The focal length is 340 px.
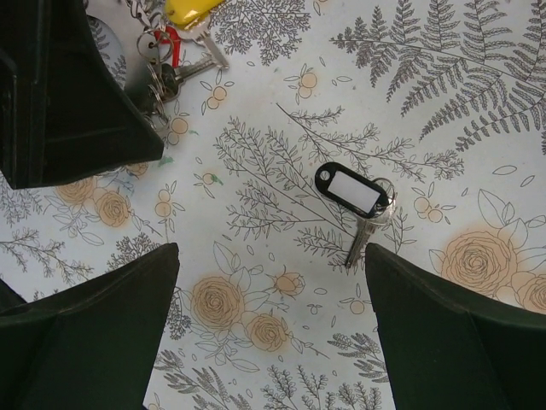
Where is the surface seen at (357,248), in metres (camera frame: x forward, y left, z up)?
(0.215, -0.054, -0.025)

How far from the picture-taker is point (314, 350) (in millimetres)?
227

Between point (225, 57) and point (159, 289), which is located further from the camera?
point (225, 57)

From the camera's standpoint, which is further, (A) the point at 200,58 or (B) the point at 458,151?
(A) the point at 200,58

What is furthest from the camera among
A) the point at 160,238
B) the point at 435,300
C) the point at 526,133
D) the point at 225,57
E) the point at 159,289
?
the point at 160,238

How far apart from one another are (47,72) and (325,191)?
15.5 centimetres

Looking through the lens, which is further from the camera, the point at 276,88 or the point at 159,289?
the point at 276,88

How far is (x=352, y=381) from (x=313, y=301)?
59mm

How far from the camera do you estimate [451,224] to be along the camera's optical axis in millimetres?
202

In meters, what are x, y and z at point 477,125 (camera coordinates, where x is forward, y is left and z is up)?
(0.195, -0.120, 0.049)

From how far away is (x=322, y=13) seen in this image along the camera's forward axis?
8.24 inches

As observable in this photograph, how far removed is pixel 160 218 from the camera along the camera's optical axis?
244 millimetres

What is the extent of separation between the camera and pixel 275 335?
232 mm

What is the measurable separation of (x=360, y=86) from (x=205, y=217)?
134 millimetres

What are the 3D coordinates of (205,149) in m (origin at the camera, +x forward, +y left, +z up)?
(0.233, 0.047, 0.041)

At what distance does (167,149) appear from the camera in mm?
239

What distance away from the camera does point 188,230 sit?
0.788ft

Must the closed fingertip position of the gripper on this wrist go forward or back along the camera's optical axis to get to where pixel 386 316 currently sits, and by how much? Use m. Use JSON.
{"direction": "back", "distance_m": 0.028}

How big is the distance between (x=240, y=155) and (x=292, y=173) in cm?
3.8

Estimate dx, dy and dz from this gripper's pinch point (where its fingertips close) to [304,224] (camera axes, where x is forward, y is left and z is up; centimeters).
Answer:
(7.2, -2.2, 0.9)

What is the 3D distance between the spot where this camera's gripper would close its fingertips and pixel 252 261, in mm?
85

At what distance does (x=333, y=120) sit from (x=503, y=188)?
108 millimetres

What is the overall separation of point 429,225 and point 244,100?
143mm

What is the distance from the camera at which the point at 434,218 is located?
204 millimetres

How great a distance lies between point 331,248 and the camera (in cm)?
21.9

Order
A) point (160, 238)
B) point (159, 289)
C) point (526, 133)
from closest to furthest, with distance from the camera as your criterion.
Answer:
1. point (159, 289)
2. point (526, 133)
3. point (160, 238)

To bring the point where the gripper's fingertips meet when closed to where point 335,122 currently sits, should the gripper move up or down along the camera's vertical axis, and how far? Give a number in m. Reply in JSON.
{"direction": "up", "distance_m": 0.074}
